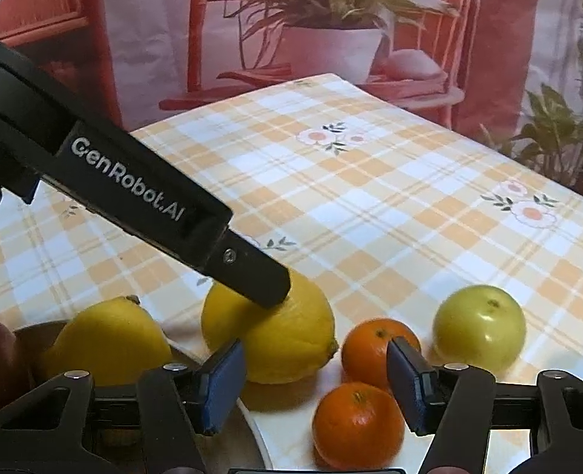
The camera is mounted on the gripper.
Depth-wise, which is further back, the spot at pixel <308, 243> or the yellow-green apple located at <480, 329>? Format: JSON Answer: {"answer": "spot at pixel <308, 243>"}
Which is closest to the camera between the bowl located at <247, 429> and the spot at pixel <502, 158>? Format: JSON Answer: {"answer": "bowl located at <247, 429>"}
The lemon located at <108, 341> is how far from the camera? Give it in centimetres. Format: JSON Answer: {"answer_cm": 16.5}
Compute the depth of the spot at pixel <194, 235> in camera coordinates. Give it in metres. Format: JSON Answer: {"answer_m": 0.118}
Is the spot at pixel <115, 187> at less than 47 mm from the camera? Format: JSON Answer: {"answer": false}
